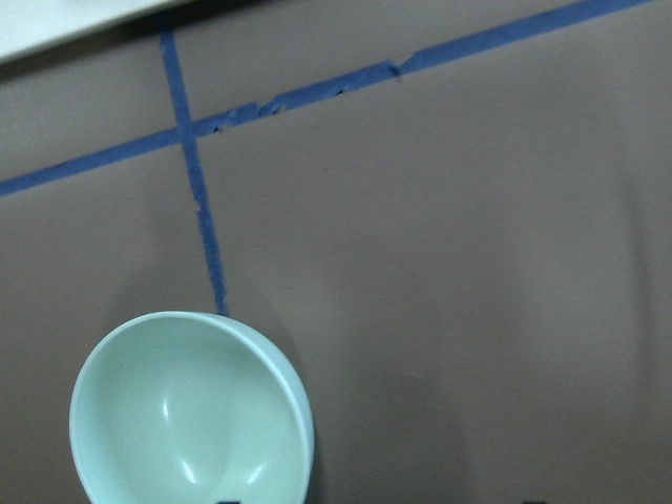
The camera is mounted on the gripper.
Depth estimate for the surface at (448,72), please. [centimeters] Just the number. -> 26.9
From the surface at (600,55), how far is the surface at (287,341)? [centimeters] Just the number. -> 23.6
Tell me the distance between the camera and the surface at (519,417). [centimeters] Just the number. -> 27.2
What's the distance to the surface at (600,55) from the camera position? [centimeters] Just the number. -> 25.0
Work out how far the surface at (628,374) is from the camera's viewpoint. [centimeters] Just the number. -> 25.6
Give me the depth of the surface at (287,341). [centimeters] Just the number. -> 30.4
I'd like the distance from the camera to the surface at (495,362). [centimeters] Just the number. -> 27.3
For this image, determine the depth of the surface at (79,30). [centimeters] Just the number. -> 31.8
